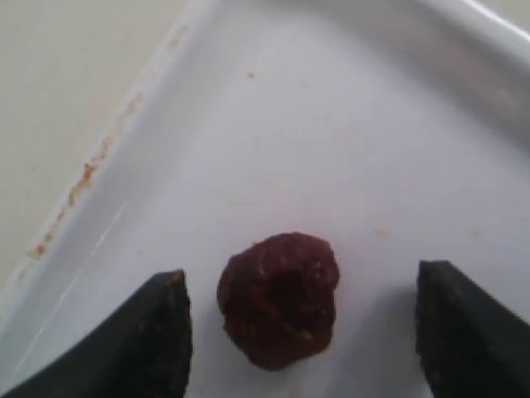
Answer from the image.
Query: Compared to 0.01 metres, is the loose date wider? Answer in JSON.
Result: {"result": true}
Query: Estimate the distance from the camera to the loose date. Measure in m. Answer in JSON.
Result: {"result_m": 0.116}
